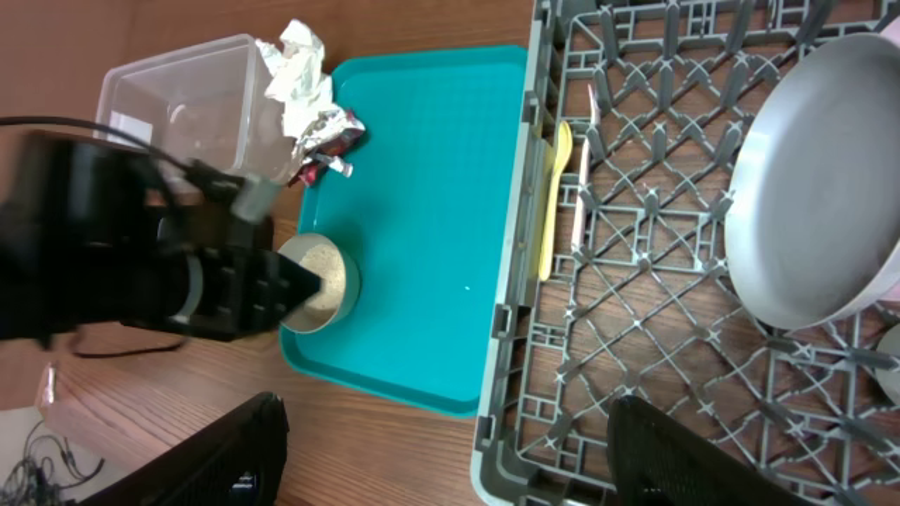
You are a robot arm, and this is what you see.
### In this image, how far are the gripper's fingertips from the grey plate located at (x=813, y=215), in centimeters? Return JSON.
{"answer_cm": 33.1}

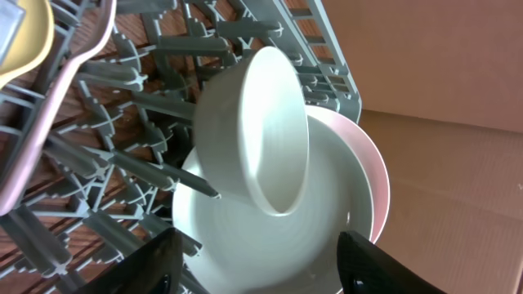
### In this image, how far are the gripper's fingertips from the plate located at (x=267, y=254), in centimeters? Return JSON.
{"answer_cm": 16.9}

